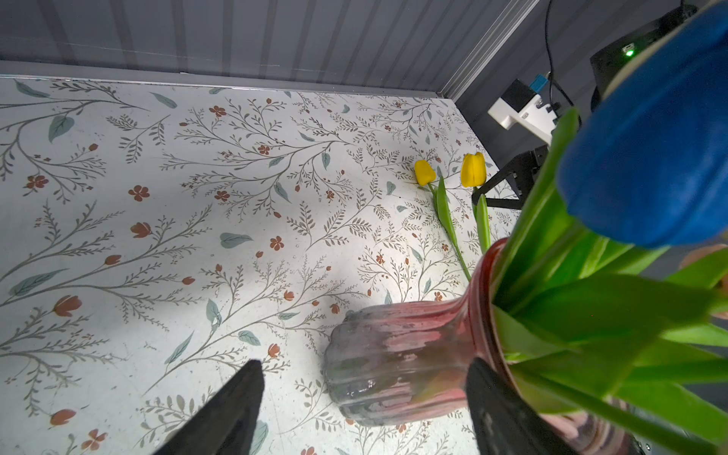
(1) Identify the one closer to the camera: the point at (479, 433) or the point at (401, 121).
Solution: point at (479, 433)
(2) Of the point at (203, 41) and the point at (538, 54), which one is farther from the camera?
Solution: point at (538, 54)
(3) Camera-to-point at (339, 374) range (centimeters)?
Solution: 22.8
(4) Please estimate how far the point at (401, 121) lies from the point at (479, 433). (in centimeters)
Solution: 52.1
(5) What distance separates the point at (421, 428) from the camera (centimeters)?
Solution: 29.0
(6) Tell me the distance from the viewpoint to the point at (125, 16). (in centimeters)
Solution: 27.5
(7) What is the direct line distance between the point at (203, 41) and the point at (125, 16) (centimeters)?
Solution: 7.4
